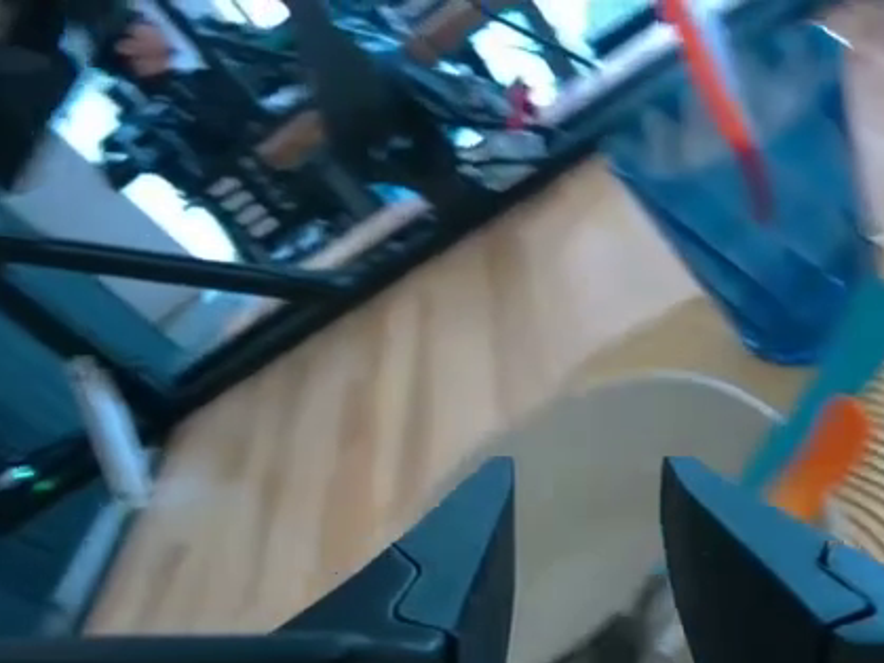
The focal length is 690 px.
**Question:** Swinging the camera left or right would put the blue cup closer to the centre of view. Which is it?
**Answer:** right

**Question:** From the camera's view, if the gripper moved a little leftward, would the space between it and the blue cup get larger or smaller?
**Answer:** larger

